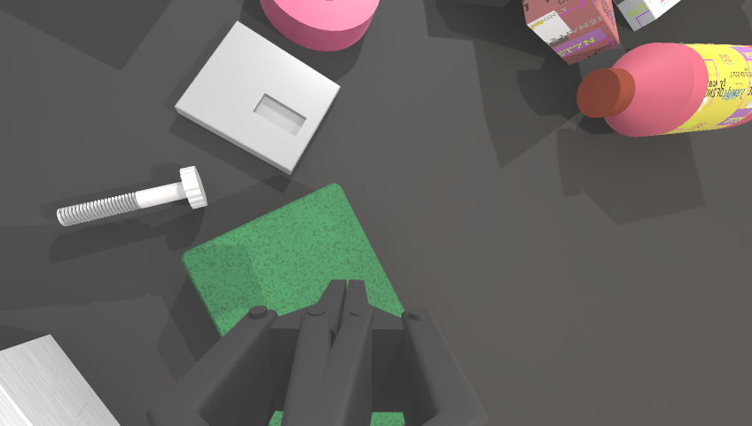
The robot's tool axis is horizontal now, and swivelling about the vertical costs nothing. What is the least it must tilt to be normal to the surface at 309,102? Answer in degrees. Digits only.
90
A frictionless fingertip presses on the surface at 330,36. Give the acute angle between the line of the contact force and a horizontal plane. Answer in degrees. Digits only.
0
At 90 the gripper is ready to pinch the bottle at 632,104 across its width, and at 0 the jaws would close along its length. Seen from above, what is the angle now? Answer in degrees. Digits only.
11
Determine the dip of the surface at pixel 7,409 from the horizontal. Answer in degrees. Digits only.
0
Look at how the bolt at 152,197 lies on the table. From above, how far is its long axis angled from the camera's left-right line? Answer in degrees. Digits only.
18
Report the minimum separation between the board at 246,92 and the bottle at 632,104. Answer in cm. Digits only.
16.2
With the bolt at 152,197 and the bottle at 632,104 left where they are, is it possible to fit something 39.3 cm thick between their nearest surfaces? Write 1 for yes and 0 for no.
0
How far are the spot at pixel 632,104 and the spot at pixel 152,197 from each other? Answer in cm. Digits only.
27.6
